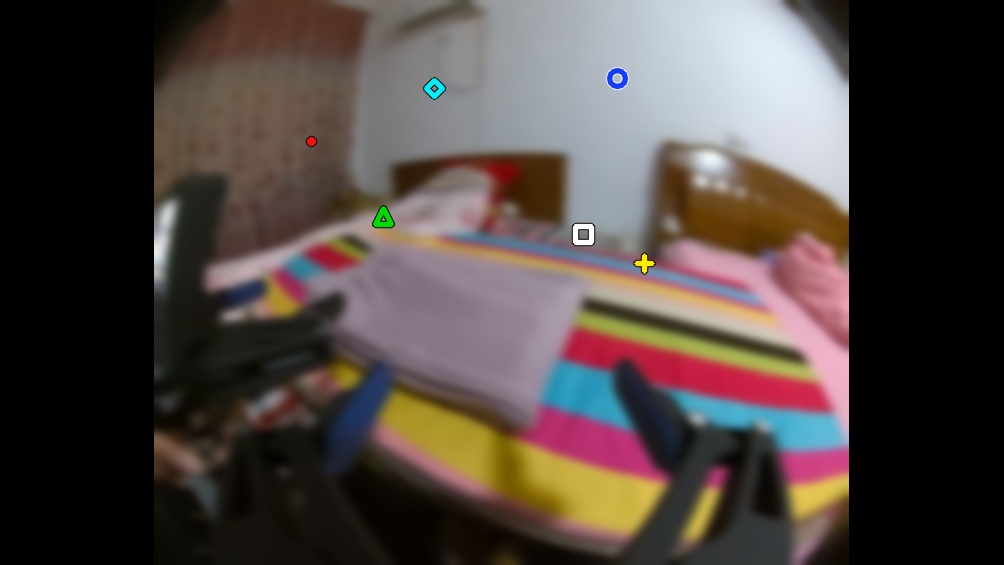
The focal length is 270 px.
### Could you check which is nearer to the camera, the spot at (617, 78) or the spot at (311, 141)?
The spot at (617, 78) is closer.

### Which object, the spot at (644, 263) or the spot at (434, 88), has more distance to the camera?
Probably the spot at (434, 88).

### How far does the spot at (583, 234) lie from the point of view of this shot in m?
It's 1.57 m away.

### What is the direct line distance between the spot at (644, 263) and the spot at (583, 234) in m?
~1.06 m

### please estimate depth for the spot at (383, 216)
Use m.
Roughly 1.51 m.

